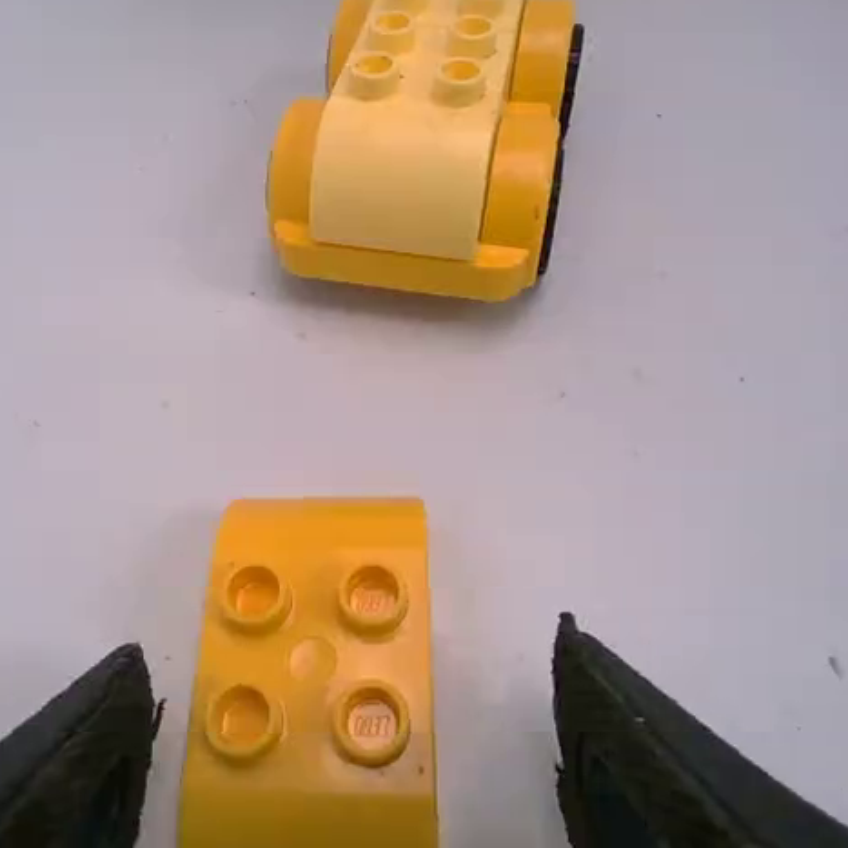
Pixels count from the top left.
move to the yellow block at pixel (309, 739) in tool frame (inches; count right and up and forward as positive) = [-0.2, +0.0, -0.4]
